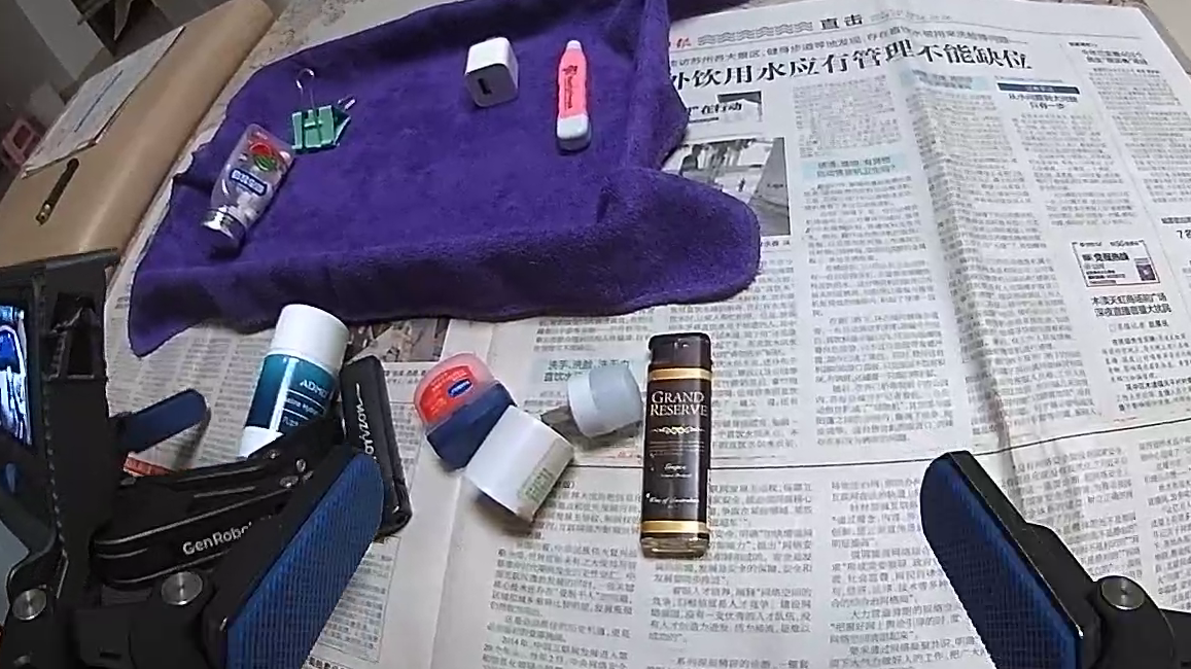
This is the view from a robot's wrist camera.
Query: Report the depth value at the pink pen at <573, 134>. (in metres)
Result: ~0.301 m
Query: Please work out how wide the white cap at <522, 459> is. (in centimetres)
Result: ~2.8 cm
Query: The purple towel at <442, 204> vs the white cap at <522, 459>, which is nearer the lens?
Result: the white cap
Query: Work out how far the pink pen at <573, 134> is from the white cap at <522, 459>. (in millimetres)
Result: ~163 mm
